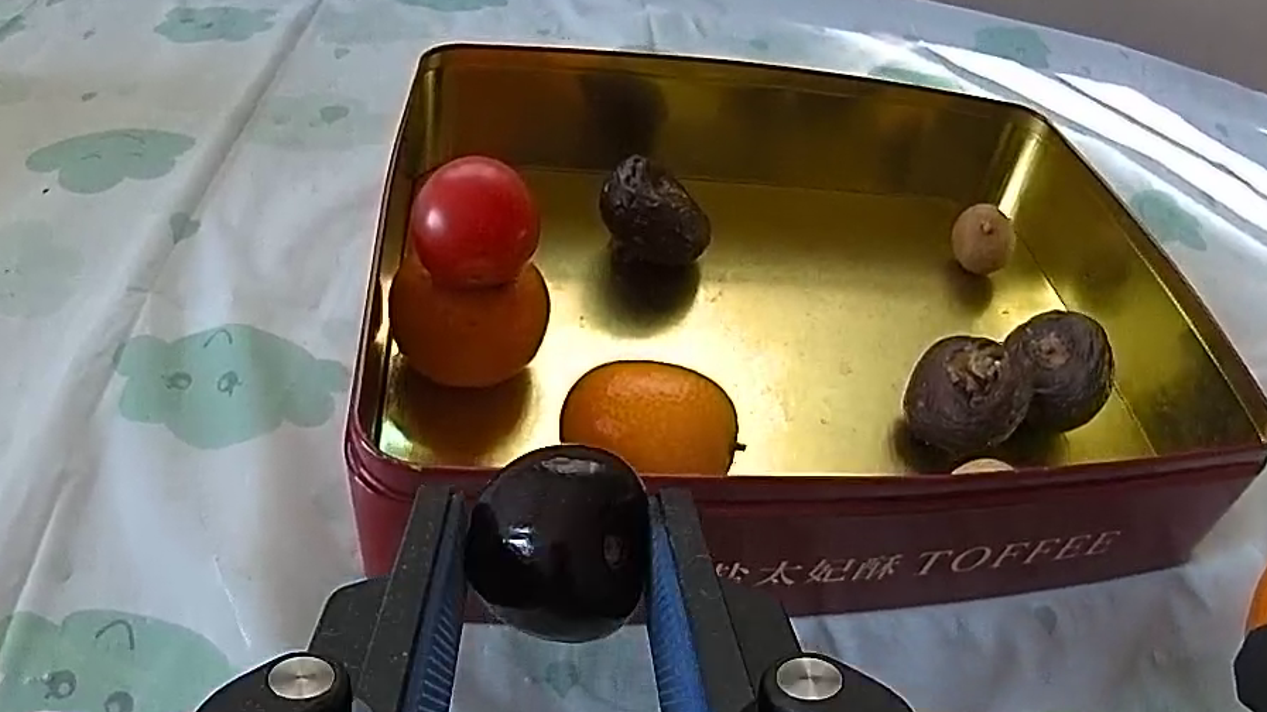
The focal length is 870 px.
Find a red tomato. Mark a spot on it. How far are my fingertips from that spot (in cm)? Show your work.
Where the fingertips would meet: pixel (549, 513), depth ≈ 13.1 cm
Red tomato: pixel (471, 212), depth ≈ 19.7 cm
Ahead = object depth − fingertip depth = 19.7 − 13.1 = 6.6 cm
Right of the fingertips ≈ -1.8 cm
Down from the fingertips ≈ -5.2 cm
Total distance = √(ahead² + right² + down²) = √(6.6² + (-1.8)² + (-5.2)²) = 8.6 cm
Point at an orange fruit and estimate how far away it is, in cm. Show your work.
Position in the image: (658, 416)
Edges: (560, 418), (736, 418)
Span in pixels = 736 − 560 = 176 px
Actual span ≈ 4.0 cm
Depth = focal length × actual span ÷ span in pixels = 870 × 4.0 ÷ 176 = 19.8 cm
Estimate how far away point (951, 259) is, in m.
0.297
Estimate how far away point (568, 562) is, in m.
0.108
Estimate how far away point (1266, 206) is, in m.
0.375
